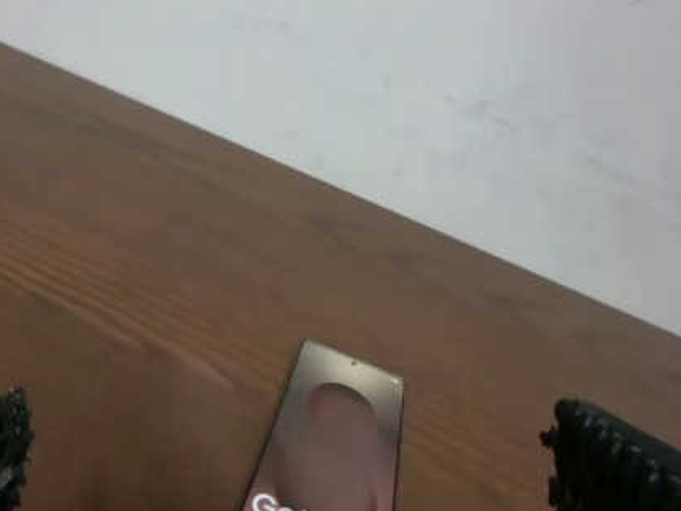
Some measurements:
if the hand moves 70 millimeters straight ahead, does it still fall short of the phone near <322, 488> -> Yes.
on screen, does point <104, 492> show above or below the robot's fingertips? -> Below.
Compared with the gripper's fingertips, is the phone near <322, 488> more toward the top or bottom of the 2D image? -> Bottom.
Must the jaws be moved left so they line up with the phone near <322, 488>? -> No.
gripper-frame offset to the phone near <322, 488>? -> 11 millimeters right / 167 millimeters down / 122 millimeters forward.
